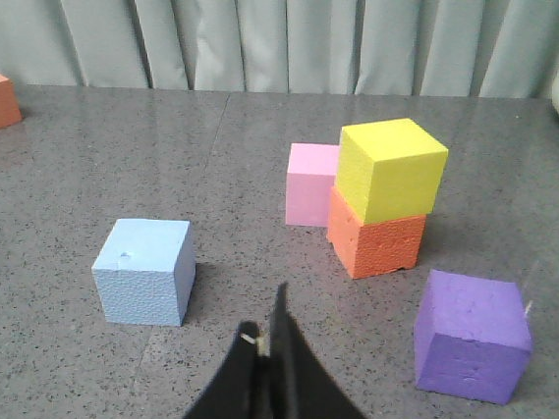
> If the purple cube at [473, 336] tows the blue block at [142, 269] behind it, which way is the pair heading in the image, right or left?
right
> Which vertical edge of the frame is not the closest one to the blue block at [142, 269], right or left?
right
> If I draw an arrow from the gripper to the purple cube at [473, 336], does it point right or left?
right
